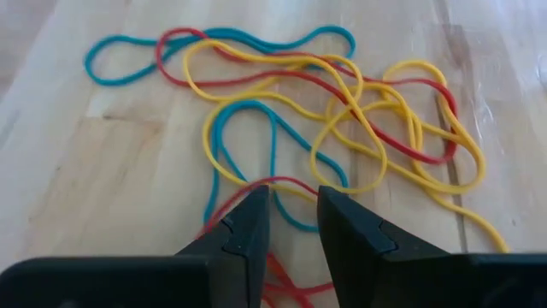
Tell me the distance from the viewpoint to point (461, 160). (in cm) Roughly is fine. I'd say 12 cm.
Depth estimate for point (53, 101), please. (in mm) About 141 mm from the camera.
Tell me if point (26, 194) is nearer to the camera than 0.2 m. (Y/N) Y.
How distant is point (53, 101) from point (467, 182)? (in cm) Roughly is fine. Around 20 cm.
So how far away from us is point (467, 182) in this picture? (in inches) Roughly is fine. Roughly 5 in.
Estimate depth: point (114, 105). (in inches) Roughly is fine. It's 5 in away.
